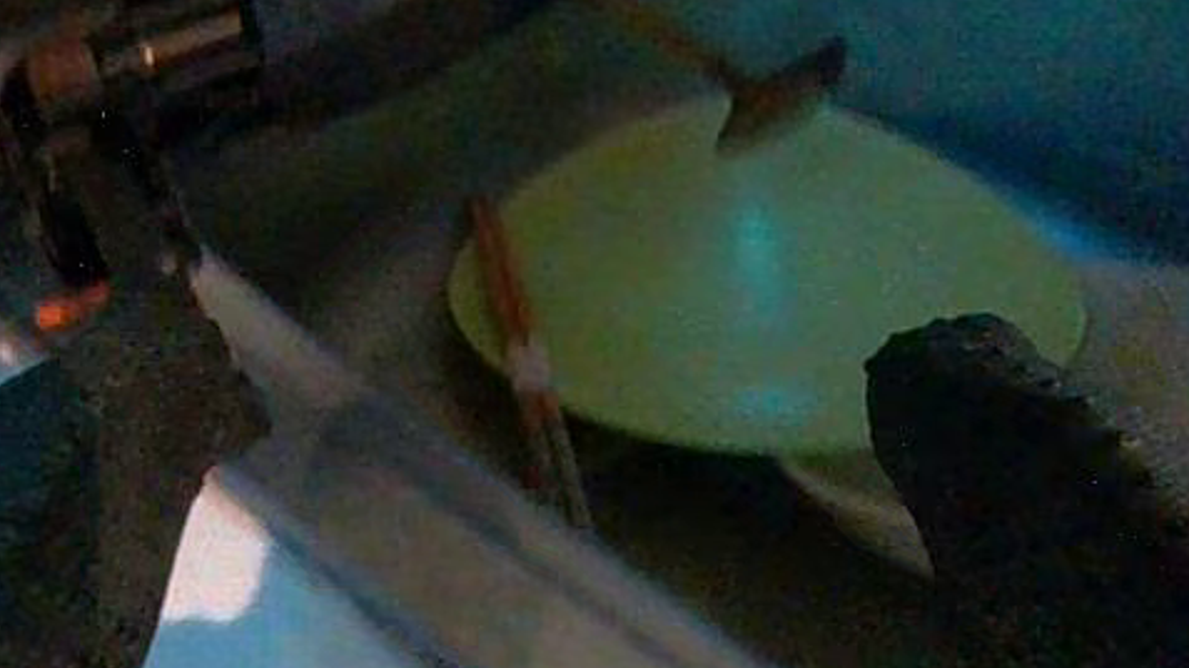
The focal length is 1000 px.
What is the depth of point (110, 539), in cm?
7.6
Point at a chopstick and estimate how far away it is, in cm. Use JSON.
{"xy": [554, 464], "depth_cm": 33.2}
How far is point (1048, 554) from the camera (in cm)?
7.6
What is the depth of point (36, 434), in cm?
7.2
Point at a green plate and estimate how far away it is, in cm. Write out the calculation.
Position in the image: (714, 297)
Edge pixels: (550, 348), (1004, 203)
Apparent size = √((1004 − 550)² + (348 − 203)²) = 477 px
True size ≈ 18.7 cm
Distance = focal length × true size / apparent size = 1000 × 18.7 / 477 = 39.2 cm
